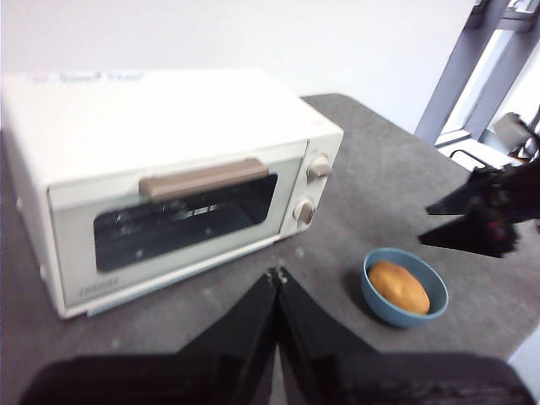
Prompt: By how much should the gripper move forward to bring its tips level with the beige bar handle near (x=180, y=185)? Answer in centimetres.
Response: ~24.4 cm.

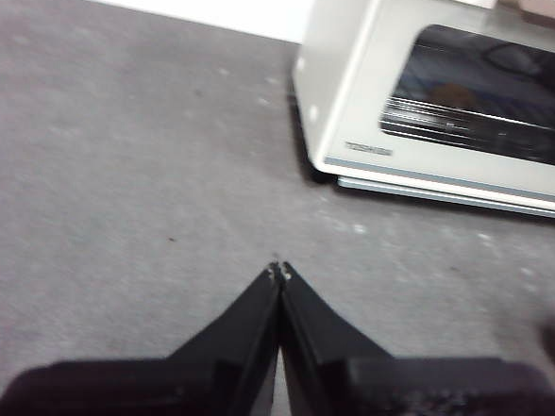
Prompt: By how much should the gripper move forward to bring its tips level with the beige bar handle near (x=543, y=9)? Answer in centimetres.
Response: ~17.9 cm.

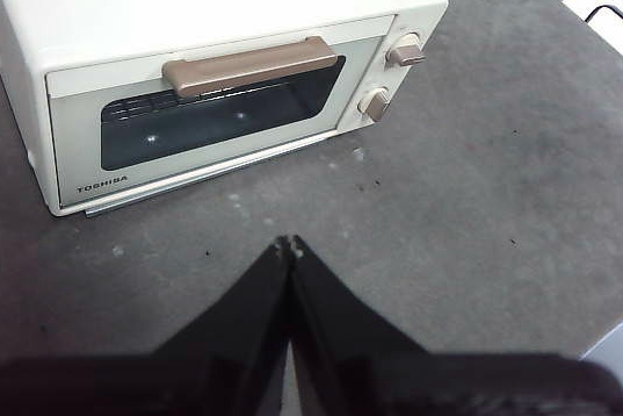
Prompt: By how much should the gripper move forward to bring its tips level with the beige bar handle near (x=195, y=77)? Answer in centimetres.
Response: ~25.2 cm.

